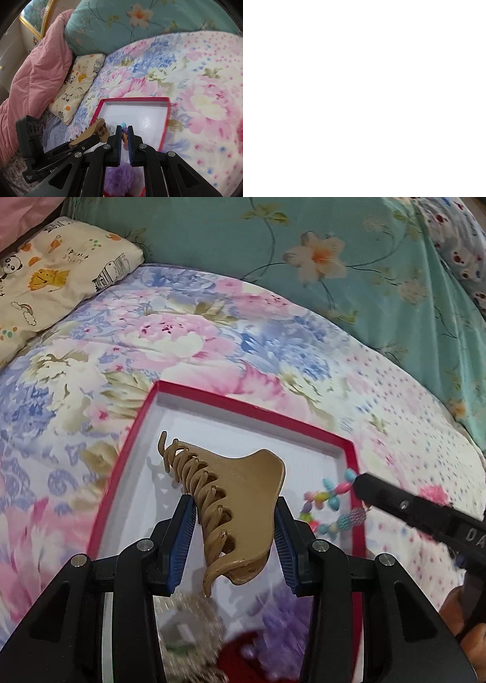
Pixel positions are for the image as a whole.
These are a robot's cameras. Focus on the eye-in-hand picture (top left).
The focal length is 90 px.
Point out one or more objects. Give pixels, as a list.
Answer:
- bead bracelet (124, 135)

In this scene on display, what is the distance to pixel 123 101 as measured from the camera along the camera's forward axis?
25.3 centimetres

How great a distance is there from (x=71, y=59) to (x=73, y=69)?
0.073 meters

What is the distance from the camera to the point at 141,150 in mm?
70

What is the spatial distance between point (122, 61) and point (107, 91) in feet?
0.499

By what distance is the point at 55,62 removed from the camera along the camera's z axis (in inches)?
15.86

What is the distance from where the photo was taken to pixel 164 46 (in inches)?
9.81

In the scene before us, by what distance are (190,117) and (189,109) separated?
1.8 centimetres

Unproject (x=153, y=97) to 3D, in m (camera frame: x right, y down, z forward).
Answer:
(0.063, -0.014, 0.187)

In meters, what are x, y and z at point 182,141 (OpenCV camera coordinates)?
(0.106, 0.068, 0.135)

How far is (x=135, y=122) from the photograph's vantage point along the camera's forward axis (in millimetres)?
215

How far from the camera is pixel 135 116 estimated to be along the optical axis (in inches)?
8.84

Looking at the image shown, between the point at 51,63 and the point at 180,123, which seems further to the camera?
the point at 51,63

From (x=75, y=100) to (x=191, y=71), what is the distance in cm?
49.5

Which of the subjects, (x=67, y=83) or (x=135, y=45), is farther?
(x=67, y=83)

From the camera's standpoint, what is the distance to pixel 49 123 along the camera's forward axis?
46.1cm

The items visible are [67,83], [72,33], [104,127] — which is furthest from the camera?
[67,83]

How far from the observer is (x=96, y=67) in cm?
47.8
